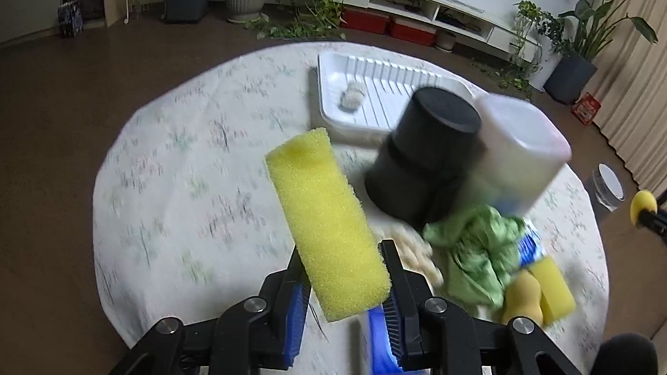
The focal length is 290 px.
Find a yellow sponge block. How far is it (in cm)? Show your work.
Location: (349, 279)
Endpoints: (293, 238), (362, 210)
Apparent size = √((362 - 293)² + (238 - 210)²) = 74 px
True size ≈ 2.4 cm
Depth = focal length × true size / apparent size = 290 × 2.4 / 74 = 9.4 cm
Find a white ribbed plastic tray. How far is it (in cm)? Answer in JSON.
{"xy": [392, 85], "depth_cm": 47.2}
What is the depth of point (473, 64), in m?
2.061
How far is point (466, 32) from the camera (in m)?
1.863
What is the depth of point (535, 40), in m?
1.876
